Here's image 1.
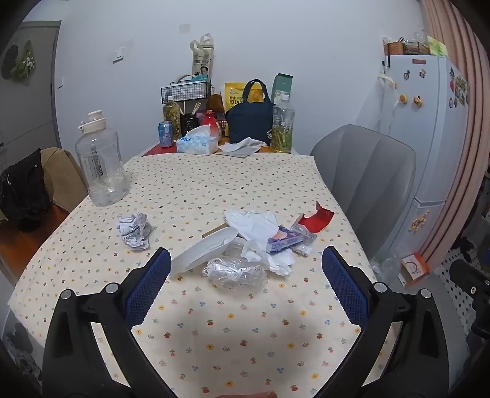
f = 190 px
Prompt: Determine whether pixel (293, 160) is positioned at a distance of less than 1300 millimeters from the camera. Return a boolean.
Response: true

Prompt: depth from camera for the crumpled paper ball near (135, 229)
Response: 269 millimeters

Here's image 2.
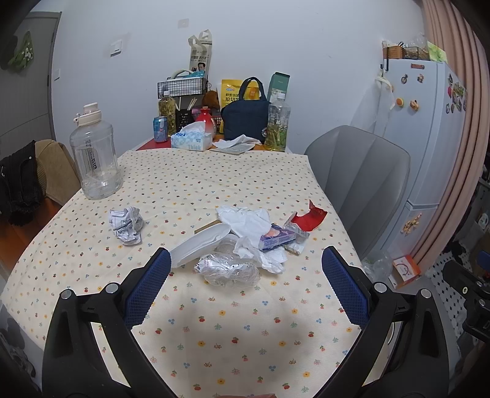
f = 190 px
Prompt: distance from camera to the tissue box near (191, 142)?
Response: 633 millimeters

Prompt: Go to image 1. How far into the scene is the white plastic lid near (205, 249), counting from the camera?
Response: 202 millimeters

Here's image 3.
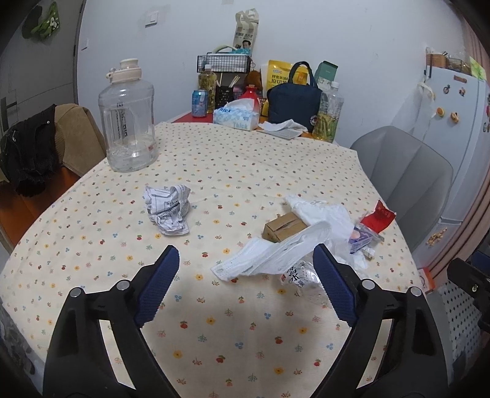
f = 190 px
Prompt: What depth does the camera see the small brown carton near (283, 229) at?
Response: 219 millimeters

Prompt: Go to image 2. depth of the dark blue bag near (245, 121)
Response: 740 millimeters

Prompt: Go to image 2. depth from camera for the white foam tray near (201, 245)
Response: 202 millimeters

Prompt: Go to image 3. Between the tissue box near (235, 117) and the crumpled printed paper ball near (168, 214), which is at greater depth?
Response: the tissue box

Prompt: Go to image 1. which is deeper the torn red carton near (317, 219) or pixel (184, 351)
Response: the torn red carton near (317, 219)

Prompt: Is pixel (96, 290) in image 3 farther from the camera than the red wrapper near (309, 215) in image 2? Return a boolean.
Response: false

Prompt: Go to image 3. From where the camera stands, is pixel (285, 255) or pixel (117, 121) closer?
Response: pixel (285, 255)

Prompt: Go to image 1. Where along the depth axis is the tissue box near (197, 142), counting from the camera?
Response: 641 millimeters

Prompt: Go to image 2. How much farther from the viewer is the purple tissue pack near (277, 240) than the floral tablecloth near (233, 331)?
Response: 88 millimeters

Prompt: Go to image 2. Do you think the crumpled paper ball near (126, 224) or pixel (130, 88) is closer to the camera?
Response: the crumpled paper ball near (126, 224)

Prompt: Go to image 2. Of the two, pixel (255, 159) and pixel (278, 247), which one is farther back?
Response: pixel (255, 159)

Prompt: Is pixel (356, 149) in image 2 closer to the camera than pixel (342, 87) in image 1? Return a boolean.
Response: true

